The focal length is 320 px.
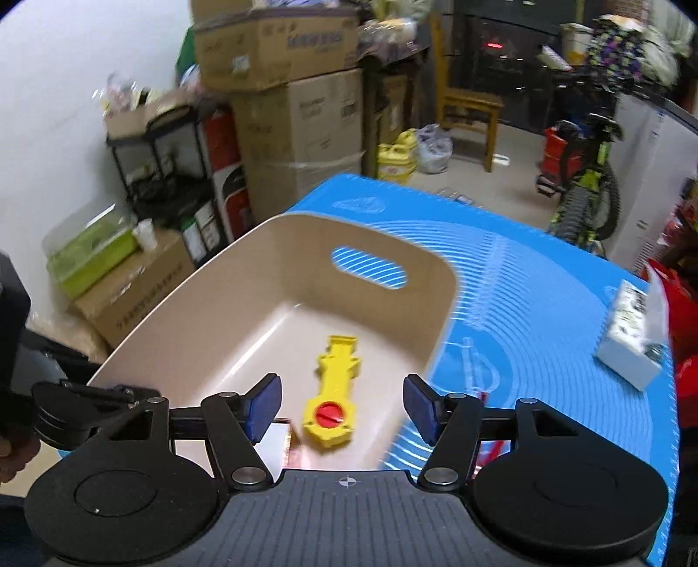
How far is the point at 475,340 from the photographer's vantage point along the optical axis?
35.2cm

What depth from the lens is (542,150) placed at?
2.064 m

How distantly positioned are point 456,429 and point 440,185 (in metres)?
1.670

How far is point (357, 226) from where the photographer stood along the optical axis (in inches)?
11.88

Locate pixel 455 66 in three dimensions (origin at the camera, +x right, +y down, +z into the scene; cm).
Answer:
(88.8, -198.6, 202.8)

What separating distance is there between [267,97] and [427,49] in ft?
3.878

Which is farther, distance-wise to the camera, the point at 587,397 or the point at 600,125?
the point at 600,125

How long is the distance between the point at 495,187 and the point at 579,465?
1.821 meters

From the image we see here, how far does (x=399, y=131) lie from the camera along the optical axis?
152.4 centimetres

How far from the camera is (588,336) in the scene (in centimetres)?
34.5

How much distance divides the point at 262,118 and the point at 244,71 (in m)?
0.190

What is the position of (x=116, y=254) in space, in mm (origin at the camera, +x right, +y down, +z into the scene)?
(-712, -164, 813)

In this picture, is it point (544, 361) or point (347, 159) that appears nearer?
point (544, 361)

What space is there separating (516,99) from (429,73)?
1.387 meters

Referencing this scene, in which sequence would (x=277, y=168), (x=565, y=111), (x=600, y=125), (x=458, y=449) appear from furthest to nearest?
(x=565, y=111)
(x=277, y=168)
(x=600, y=125)
(x=458, y=449)

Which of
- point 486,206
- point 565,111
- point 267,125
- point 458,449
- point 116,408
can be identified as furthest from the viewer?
point 565,111

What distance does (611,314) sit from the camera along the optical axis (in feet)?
1.055

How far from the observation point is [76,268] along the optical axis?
0.709m

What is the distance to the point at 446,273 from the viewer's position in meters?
0.265

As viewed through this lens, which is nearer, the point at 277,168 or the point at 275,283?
the point at 275,283

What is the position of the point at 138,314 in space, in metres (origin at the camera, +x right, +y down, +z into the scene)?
(-0.637, 0.019, 0.846)

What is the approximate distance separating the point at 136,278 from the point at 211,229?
377 millimetres

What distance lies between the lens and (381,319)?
34.7 centimetres
